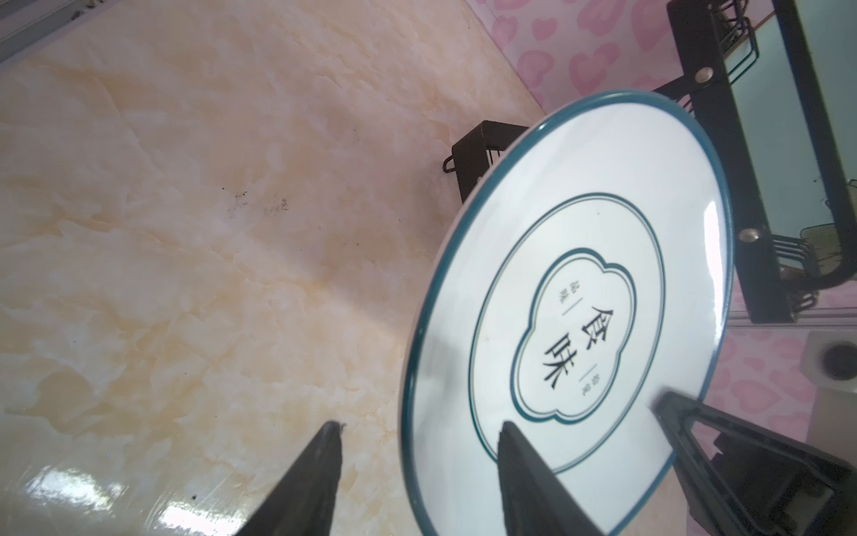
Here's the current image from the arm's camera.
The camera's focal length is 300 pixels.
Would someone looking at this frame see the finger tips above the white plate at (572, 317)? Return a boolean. False
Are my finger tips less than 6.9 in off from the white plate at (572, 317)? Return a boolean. True
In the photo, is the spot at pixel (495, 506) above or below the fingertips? Below
